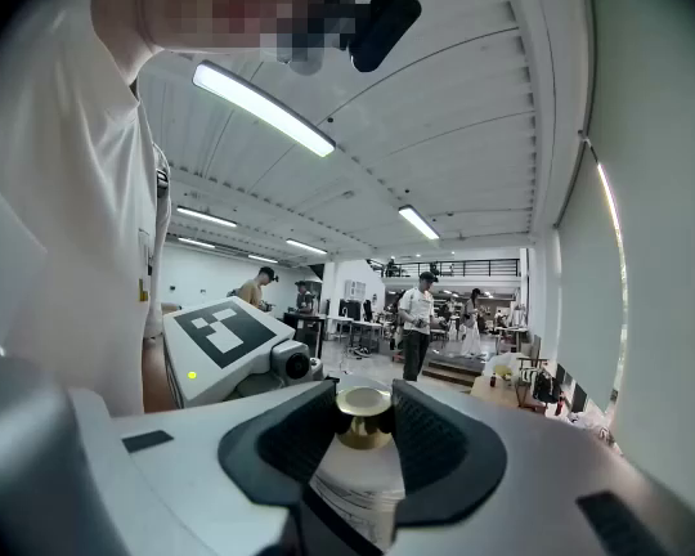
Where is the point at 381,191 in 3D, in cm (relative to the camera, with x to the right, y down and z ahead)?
(42.3, -111.7, 236.2)

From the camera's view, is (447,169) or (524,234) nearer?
(447,169)

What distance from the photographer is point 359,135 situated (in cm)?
160.3

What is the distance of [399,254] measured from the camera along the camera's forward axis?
4.476 meters

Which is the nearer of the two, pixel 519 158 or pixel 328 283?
pixel 519 158

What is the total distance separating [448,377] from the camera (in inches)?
113.13

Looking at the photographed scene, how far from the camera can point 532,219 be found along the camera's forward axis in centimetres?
220.3

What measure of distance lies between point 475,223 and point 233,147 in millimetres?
3645

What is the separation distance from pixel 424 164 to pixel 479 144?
600 mm

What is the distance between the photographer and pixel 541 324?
1.958 m

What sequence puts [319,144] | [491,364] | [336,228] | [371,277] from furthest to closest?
[371,277], [336,228], [491,364], [319,144]

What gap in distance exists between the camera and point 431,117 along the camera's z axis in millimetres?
1256

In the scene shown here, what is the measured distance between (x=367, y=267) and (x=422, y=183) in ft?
11.764

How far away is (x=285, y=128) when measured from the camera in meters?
1.190

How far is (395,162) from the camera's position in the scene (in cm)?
190.0

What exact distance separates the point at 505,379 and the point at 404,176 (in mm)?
2641

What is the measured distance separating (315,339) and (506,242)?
3705 millimetres

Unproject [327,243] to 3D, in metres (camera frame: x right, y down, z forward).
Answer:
(-0.518, -0.879, 4.990)

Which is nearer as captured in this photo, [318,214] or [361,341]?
[318,214]

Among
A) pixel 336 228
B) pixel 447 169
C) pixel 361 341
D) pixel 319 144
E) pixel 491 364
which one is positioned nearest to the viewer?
pixel 319 144

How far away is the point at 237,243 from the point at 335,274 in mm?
3004

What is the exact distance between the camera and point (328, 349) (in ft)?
15.094

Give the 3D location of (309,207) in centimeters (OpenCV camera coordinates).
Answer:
(-65.2, -119.0, 321.5)
